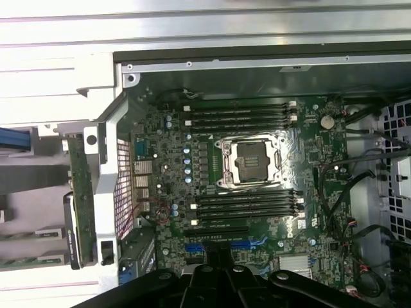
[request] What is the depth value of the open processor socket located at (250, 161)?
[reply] 0.361 meters
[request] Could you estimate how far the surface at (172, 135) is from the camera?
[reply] 0.361 meters
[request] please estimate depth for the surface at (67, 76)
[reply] 0.380 meters
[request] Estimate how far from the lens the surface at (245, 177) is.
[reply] 0.360 meters
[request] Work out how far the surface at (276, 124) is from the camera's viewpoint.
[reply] 0.362 meters
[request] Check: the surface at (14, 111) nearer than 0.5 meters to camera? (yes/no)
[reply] yes
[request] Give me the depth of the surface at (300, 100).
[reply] 0.368 meters
